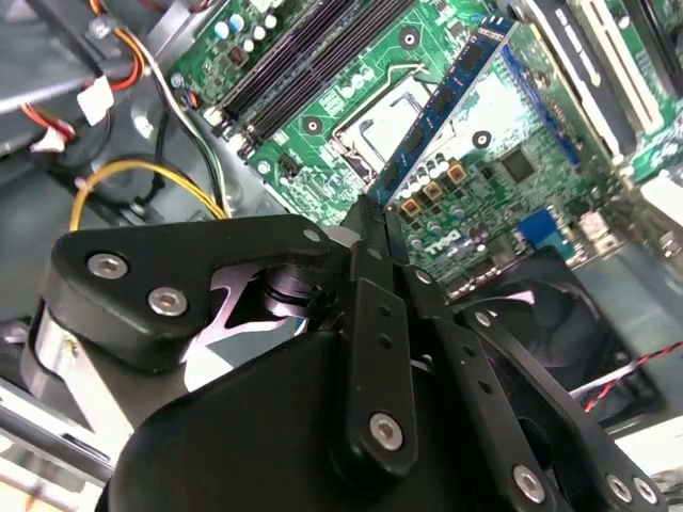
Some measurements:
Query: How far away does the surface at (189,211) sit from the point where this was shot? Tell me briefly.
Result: Estimated at 12.3 inches.
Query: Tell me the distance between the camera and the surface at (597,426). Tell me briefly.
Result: Looks like 3.7 inches.
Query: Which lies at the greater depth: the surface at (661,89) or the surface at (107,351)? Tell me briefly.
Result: The surface at (661,89) is the more distant one.
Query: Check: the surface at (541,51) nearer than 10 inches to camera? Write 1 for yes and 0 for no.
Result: 1
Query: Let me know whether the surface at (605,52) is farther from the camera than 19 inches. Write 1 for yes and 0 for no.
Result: 0
